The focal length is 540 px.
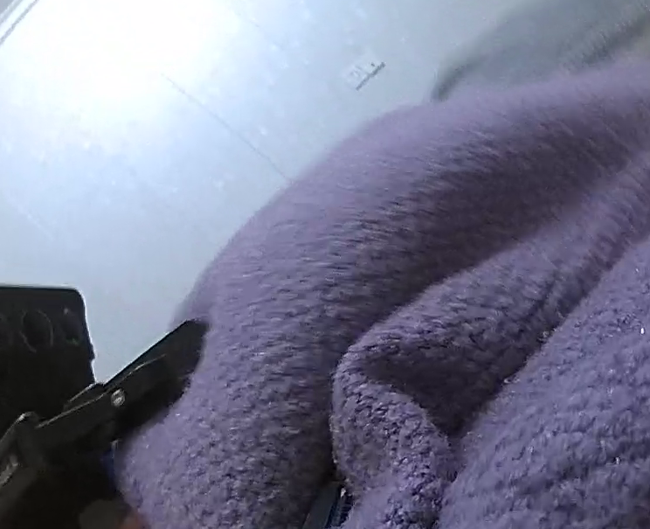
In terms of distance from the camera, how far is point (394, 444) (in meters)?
0.087

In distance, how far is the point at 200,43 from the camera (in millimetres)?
2165

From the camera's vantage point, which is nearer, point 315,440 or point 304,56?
point 315,440

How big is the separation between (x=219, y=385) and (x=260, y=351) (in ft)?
0.049

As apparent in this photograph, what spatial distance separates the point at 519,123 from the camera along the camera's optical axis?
0.121 m

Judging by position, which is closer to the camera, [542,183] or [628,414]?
[628,414]

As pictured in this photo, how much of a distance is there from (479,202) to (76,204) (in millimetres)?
2330

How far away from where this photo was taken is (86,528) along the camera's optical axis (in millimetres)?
201

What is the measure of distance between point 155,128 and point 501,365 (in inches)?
89.95

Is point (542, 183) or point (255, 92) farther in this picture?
point (255, 92)

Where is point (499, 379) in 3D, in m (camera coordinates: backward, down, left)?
(-0.093, 0.021, -0.032)

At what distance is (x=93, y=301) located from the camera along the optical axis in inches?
85.03

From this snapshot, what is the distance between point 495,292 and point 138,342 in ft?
7.354

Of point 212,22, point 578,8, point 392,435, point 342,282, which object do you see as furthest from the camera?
point 212,22

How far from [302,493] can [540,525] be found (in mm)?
57

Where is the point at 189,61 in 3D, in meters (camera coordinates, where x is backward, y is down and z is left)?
(-2.164, -0.883, 0.606)

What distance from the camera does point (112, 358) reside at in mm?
2155

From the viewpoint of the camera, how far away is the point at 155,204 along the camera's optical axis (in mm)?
2169

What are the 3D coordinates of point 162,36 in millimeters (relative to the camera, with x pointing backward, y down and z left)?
(-2149, -1015, 738)

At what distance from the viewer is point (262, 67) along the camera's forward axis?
2187 mm

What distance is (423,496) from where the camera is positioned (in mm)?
76

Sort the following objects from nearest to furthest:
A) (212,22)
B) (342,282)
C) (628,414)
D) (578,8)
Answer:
(628,414) < (342,282) < (578,8) < (212,22)

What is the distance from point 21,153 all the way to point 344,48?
58.33 inches
